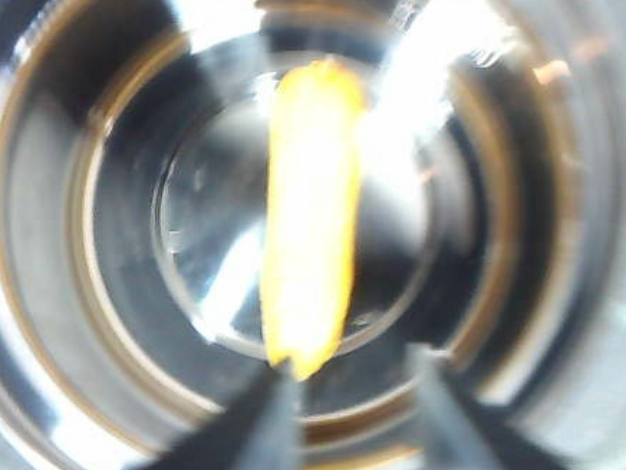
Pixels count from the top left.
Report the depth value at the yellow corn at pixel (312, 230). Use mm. Approx. 241mm
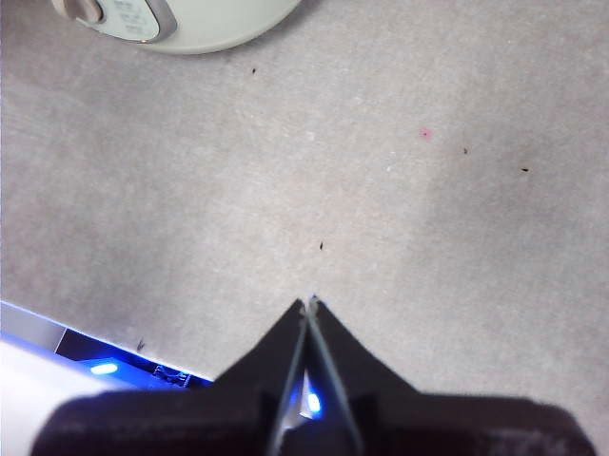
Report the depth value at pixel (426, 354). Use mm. Approx. 346mm
